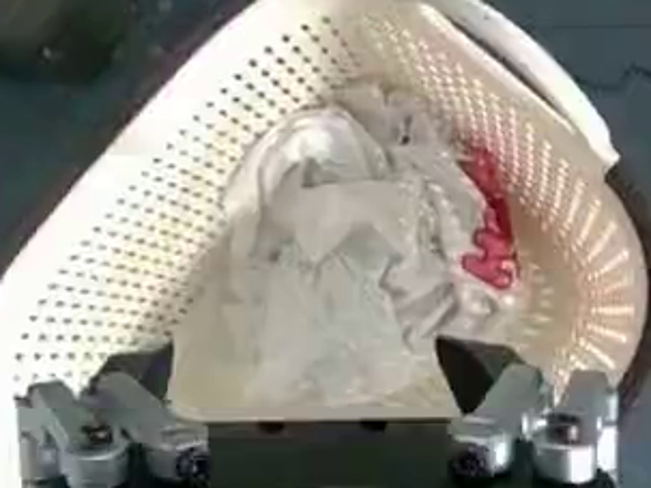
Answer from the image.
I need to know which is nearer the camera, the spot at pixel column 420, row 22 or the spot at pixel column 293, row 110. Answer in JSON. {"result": "spot at pixel column 420, row 22"}
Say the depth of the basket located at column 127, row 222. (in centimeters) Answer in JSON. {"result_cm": 46.4}
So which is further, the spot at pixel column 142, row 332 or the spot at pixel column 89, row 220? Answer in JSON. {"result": "spot at pixel column 142, row 332"}
